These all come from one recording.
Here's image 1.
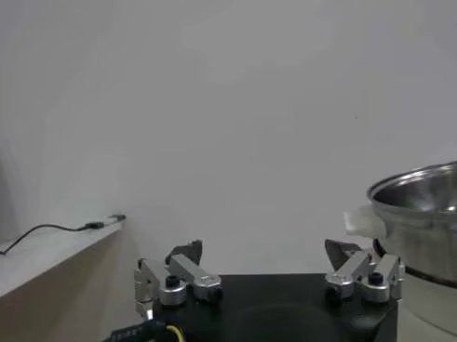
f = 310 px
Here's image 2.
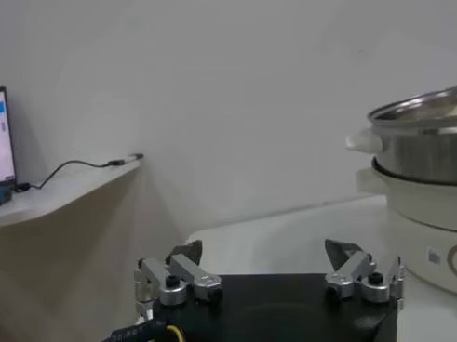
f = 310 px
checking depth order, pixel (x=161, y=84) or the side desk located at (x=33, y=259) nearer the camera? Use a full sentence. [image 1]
In the comparison between pixel (x=161, y=84) and the side desk located at (x=33, y=259), the closer to the camera is the side desk located at (x=33, y=259).

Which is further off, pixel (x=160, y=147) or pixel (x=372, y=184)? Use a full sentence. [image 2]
Of the pair pixel (x=160, y=147) and pixel (x=372, y=184), the one farther out is pixel (x=160, y=147).

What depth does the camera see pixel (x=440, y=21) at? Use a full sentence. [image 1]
Seen from the camera, pixel (x=440, y=21) lies at a depth of 0.570 meters.

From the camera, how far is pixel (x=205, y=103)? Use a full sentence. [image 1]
The camera sees pixel (x=205, y=103) at a depth of 0.658 meters.

